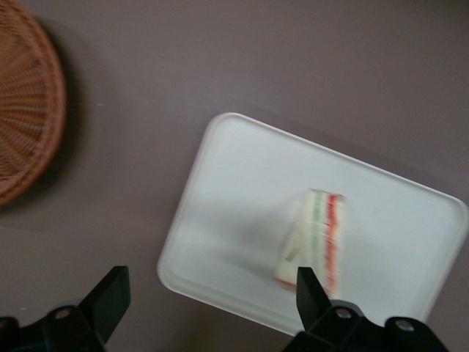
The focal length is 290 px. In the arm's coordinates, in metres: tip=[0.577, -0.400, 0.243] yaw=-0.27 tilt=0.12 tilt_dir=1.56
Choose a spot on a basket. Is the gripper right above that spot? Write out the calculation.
Basket: pixel (31, 77)
Spot straight below the gripper: (232, 207)
Gap right in the image ~ -0.265 m
Gap up in the image ~ 0.181 m
Image right, in the arm's axes = (cos(yaw), sin(yaw)) = (cos(-0.27), sin(-0.27)) = (0.964, -0.267)
Image up, in the arm's axes = (-sin(yaw), cos(yaw)) = (0.267, 0.964)
Move = gap right * image right + gap up * image up = -0.265 * (0.964, -0.267) + 0.181 * (0.267, 0.964) = (-0.207, 0.245) m
Goal = tip + move = (0.577, -0.400) + (-0.207, 0.245) = (0.370, -0.155) m
Distance to move = sqrt((-0.207)**2 + 0.245**2) = 0.321 m
Lined up (within 0.02 m)? 0.321 >= 0.02, so no
